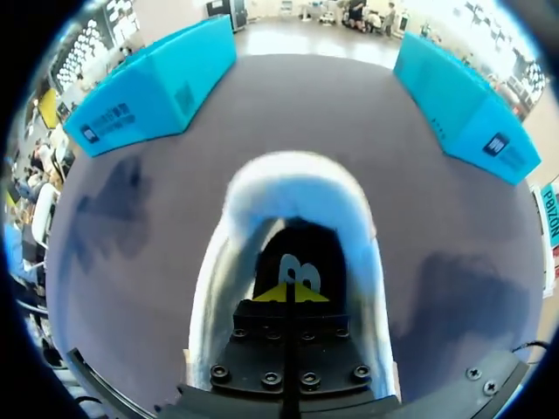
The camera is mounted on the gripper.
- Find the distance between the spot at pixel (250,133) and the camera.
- It's about 215 millimetres away.
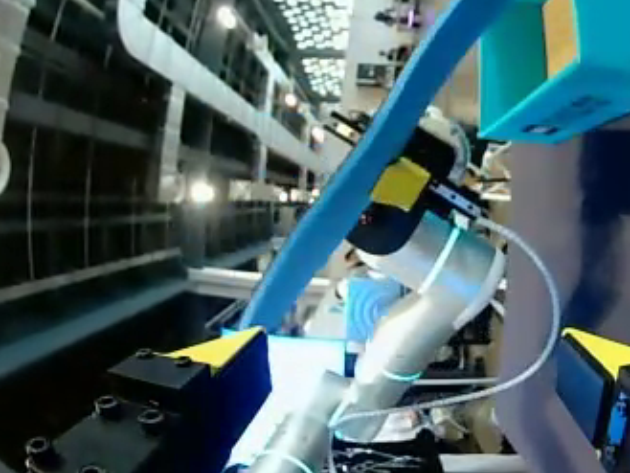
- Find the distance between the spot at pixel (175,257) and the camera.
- It's about 7398 millimetres away.
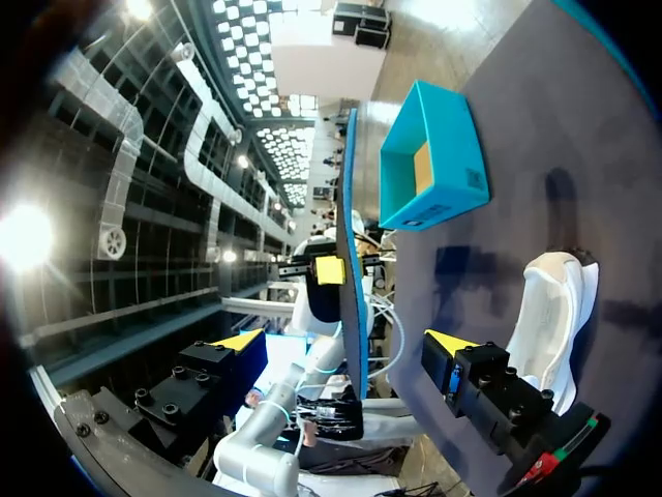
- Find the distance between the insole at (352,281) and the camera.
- It's about 170 millimetres away.
